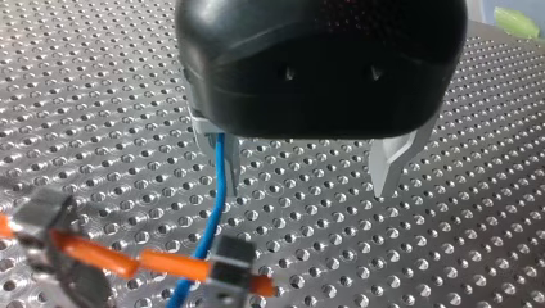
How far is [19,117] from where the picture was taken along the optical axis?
0.996ft

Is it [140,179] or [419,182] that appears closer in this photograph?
[140,179]

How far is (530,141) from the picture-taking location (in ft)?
1.321

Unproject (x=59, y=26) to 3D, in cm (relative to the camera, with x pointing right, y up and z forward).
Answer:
(-22.5, 14.2, 40.8)

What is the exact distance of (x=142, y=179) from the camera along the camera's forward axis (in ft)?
0.916

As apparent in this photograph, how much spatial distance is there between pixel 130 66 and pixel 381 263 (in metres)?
0.288

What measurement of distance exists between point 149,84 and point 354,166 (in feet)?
0.657

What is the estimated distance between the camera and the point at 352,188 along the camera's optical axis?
309 mm

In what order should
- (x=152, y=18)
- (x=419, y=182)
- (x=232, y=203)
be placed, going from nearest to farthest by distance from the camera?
(x=232, y=203) → (x=419, y=182) → (x=152, y=18)

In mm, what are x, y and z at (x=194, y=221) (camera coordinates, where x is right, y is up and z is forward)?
(-54, -39, 260)

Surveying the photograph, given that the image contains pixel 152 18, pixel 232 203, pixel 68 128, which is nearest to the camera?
pixel 232 203

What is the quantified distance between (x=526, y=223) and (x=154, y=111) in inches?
12.54

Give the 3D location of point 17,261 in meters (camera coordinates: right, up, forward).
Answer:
(-0.145, -0.056, 0.220)

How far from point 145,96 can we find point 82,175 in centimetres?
10.2

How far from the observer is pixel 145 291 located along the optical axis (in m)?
0.221

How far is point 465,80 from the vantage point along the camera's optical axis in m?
0.474

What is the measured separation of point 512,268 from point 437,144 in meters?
0.133

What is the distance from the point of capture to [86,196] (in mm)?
260

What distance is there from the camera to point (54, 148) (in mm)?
288

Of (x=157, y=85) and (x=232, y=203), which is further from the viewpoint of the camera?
(x=157, y=85)

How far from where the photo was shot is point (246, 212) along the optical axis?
0.274 m

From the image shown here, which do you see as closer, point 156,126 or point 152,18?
point 156,126

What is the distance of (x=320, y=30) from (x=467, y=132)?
37.2 centimetres
